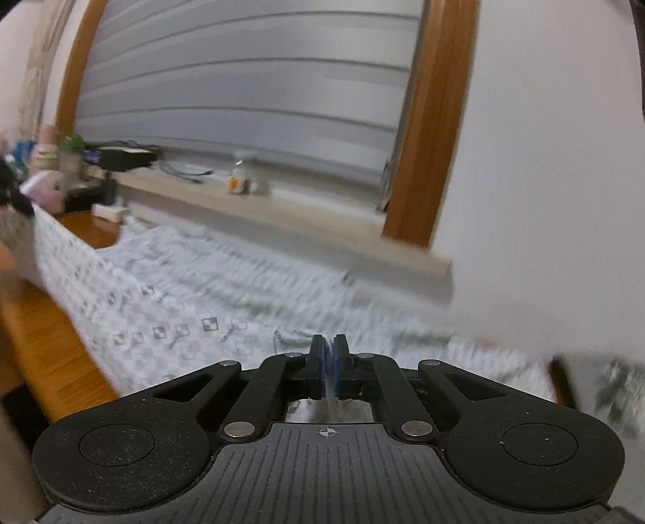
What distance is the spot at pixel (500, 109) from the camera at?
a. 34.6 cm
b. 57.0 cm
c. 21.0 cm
a
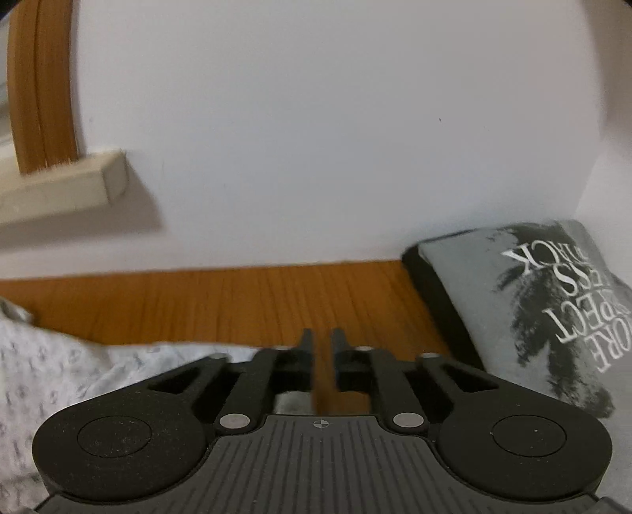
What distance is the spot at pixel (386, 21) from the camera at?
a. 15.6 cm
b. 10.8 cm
a
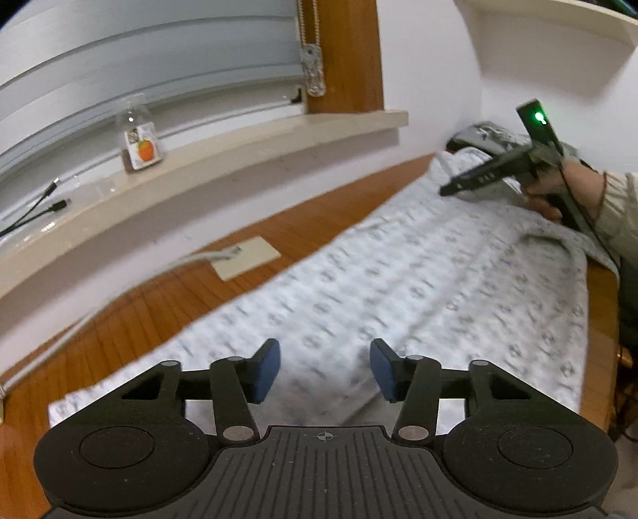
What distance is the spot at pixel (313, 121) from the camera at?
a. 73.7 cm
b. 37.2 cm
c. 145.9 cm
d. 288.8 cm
b
